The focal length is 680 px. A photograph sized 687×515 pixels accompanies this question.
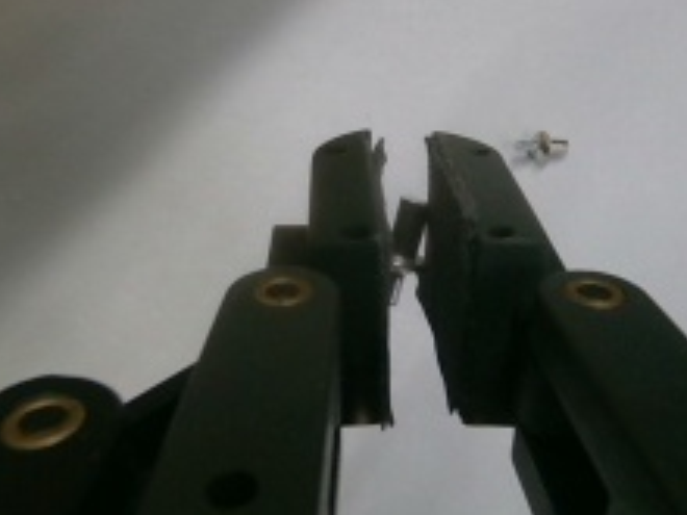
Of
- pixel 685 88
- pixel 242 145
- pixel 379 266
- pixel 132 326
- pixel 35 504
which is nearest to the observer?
pixel 35 504

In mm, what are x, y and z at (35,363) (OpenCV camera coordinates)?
(-77, 27, 172)

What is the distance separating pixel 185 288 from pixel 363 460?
0.215 ft

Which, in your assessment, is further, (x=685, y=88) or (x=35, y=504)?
(x=685, y=88)

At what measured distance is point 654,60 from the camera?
232 mm

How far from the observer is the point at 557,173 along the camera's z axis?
0.212 m

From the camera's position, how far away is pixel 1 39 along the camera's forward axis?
0.200 meters

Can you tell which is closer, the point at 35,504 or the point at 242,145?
the point at 35,504

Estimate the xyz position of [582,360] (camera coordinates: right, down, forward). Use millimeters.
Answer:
(25, 11, 69)

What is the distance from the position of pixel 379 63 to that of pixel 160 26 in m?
0.068

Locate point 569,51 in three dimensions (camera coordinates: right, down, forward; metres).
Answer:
(0.077, -0.070, 0.227)

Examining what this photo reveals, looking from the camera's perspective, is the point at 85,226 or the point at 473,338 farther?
the point at 85,226

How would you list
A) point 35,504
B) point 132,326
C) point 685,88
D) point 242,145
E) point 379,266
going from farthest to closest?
point 685,88 → point 242,145 → point 132,326 → point 379,266 → point 35,504

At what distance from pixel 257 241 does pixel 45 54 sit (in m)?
0.084

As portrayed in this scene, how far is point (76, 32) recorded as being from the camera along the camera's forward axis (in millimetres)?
204

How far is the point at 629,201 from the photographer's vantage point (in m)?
0.212

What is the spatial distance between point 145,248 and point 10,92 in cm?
6.1

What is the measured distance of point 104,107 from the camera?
0.197 metres

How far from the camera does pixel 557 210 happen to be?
0.207 m

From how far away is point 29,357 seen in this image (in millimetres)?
172

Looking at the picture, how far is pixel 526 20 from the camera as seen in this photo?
0.229 m

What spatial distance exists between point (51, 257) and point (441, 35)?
138mm

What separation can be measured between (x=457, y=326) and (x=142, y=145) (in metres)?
0.132
